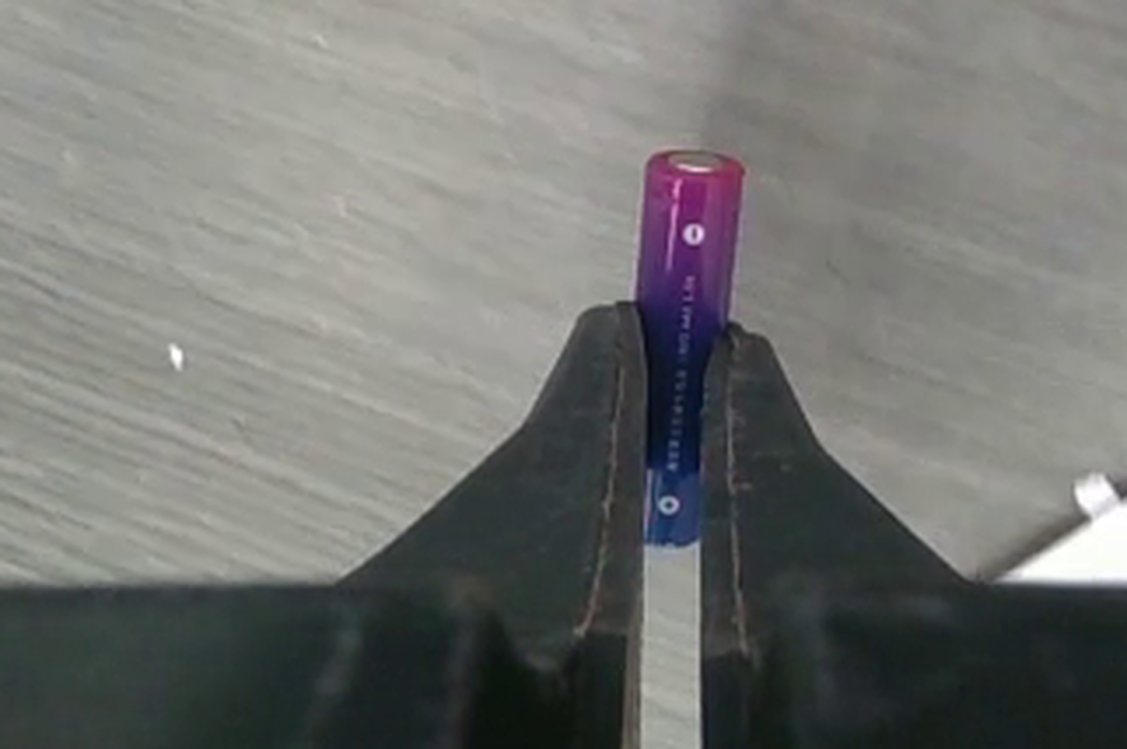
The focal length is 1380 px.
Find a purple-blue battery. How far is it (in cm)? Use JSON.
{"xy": [687, 225], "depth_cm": 14.0}
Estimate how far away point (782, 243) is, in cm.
18.6
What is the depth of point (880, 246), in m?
0.184
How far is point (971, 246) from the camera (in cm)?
18.2
